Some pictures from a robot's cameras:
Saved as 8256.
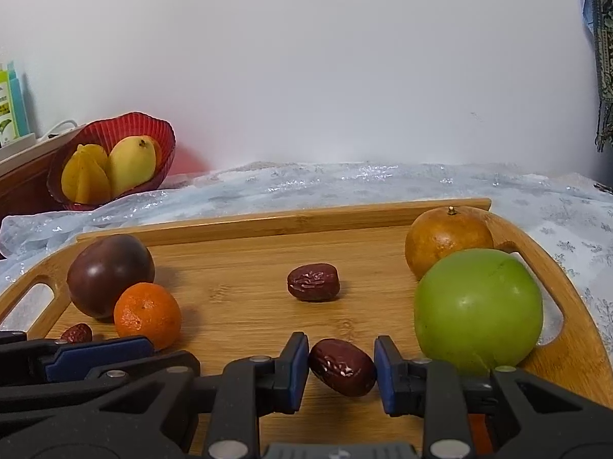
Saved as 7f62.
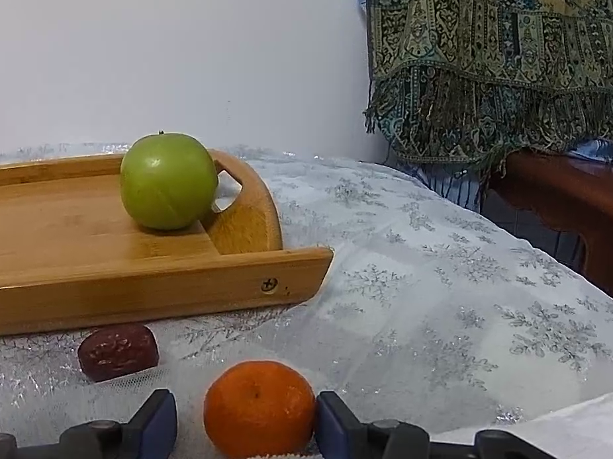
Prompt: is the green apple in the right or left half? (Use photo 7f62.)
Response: Left.

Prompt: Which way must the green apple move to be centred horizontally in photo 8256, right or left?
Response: Left.

